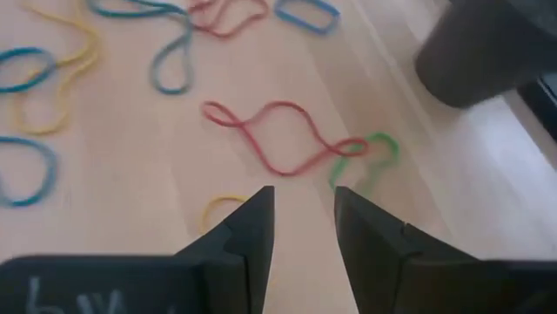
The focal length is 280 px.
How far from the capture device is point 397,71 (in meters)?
0.28

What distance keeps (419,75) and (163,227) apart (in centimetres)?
27.5

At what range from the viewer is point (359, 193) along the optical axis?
213mm

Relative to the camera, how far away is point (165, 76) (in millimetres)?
211

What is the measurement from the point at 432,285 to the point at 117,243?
6.37 inches

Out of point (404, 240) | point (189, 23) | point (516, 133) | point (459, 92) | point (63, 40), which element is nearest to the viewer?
point (404, 240)

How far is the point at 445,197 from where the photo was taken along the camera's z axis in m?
0.23

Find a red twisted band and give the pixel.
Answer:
(283, 138)

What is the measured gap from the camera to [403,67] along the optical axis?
289mm

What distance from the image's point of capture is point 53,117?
0.18 meters

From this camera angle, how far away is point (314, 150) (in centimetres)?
21.8

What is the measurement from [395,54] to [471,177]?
142 millimetres

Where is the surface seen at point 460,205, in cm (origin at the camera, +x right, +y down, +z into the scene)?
(15.3, 4.2, 23.4)

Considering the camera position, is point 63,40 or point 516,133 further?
point 516,133

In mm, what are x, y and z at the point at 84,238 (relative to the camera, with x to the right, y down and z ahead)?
(-107, 46, 155)

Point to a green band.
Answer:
[372, 159]

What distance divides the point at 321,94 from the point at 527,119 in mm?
248

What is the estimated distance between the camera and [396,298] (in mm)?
62

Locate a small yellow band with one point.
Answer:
(220, 207)

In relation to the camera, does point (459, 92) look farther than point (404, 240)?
Yes
